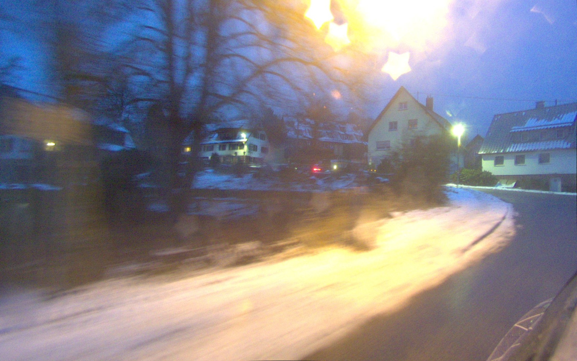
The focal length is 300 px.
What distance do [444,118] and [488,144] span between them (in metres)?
7.48

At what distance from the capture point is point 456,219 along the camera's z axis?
915 cm

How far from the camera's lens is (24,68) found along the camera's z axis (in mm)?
2767

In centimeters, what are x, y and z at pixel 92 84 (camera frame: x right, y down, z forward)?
(-308, -142, 478)

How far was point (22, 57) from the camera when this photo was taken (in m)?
2.79

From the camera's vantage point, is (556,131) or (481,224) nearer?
(481,224)

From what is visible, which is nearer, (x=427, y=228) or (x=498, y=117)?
(x=427, y=228)

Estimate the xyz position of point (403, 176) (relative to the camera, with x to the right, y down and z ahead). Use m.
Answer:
(5.02, -0.02, 12.57)

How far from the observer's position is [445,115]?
41.7 meters

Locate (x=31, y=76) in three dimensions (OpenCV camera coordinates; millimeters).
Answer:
(-2389, -907, 2810)

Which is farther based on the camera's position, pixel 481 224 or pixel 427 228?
pixel 481 224

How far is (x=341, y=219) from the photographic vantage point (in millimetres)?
7419

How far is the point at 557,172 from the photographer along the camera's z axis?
30571mm

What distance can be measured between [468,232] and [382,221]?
2032mm

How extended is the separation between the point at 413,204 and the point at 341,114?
20.9 feet

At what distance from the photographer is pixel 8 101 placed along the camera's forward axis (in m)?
2.78

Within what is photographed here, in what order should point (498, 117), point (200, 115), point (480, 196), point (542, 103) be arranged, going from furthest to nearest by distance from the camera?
point (498, 117)
point (542, 103)
point (480, 196)
point (200, 115)

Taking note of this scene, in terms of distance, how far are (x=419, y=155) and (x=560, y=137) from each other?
29.3m

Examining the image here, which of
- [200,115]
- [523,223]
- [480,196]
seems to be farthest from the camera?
[480,196]

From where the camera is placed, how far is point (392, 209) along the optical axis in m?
9.25

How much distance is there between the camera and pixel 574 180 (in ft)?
96.8

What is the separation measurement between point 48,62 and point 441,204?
12.8 meters

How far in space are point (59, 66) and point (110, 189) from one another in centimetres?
1332
